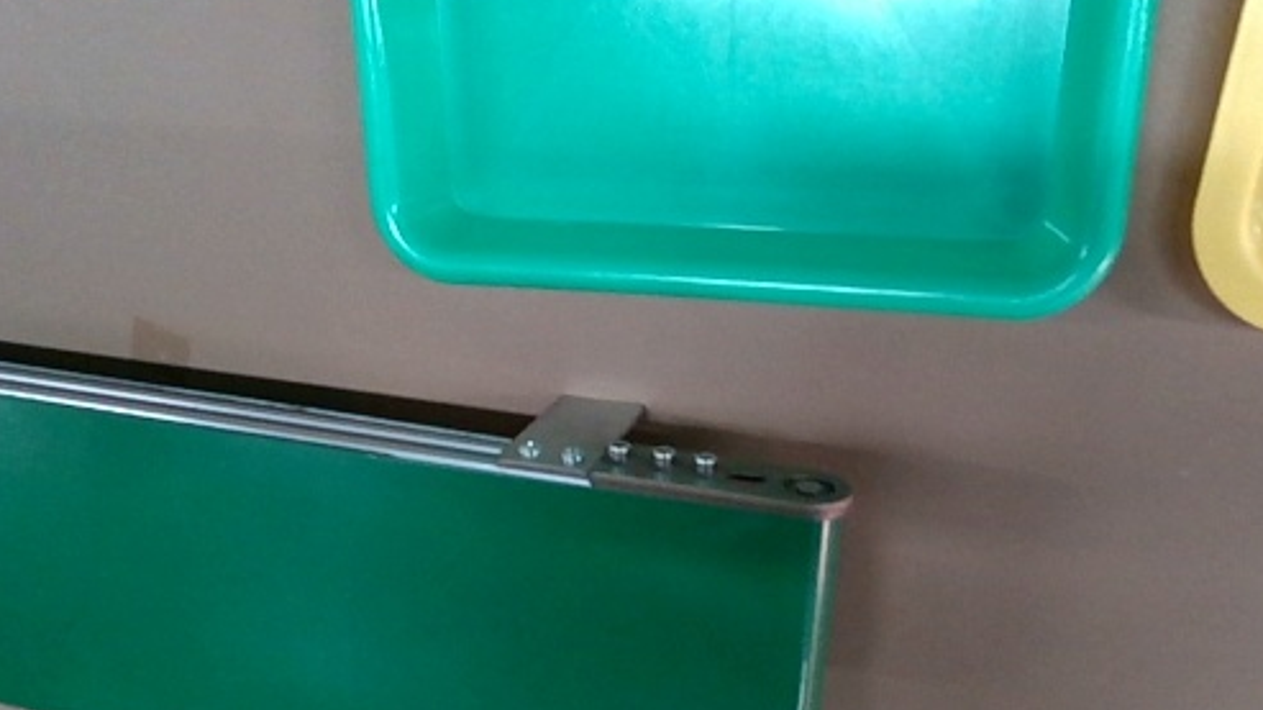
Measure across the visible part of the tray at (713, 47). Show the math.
True span ~ 24.8 cm
Edges: (359, 57), (1146, 57)
Apparent span = 1146 - 359 = 787 px
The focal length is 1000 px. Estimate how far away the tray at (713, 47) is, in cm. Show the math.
Distance = focal length * true span / apparent span = 1000 * 24.8 / 787 = 31.5 cm
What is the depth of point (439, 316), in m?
0.390
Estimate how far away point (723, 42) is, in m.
0.326
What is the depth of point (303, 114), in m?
0.375
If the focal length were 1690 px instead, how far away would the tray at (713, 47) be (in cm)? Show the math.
Distance = focal length * true span / apparent span = 1690 * 24.8 / 787 = 53.3 cm
